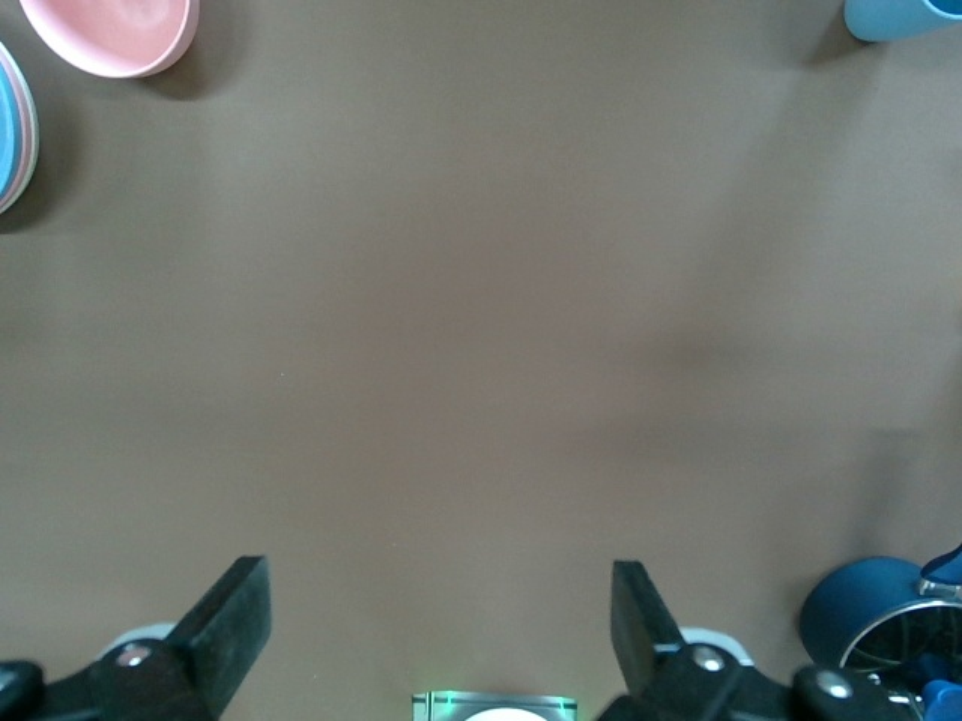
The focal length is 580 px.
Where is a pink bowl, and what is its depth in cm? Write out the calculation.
Pixel: (114, 38)
Opposite edges: (42, 39), (191, 39)
Size in the image = 191 - 42 = 149 px
True size ~ 11.5 cm
Distance = focal length * true size / size in the image = 580 * 11.5 / 149 = 44.8 cm
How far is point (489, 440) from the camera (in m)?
0.599
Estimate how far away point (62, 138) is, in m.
0.529
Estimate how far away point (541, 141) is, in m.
0.521
